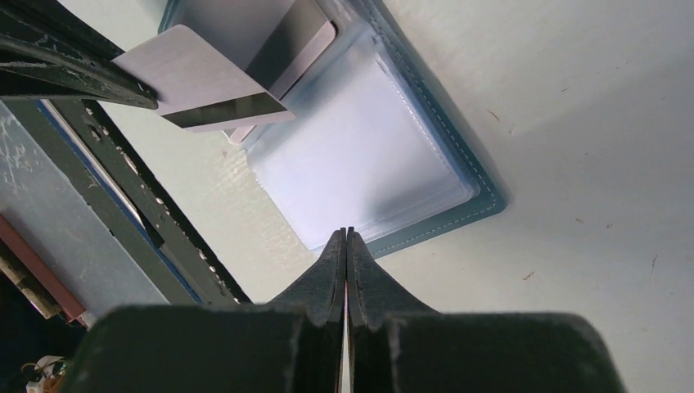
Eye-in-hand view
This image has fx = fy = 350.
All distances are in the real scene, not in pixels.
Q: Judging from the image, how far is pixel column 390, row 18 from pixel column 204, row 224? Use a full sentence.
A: A straight line from pixel column 390, row 18 to pixel column 204, row 224 would be 7.9 inches long.
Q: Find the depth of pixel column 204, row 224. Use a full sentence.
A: The distance from the camera to pixel column 204, row 224 is 10.2 inches.
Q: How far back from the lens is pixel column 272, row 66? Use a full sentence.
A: In this image, the depth of pixel column 272, row 66 is roughly 5.6 inches.
